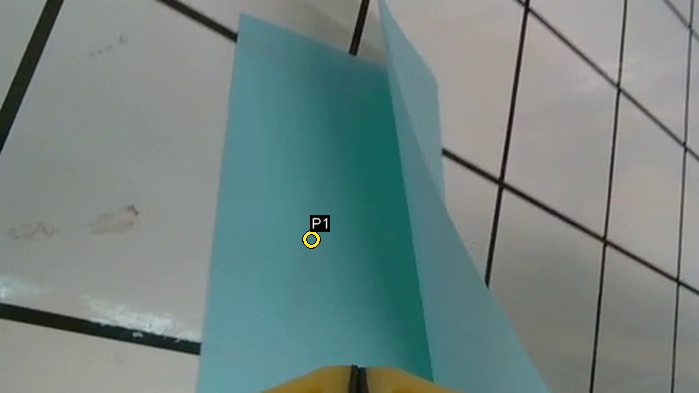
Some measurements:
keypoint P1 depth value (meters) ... 0.202
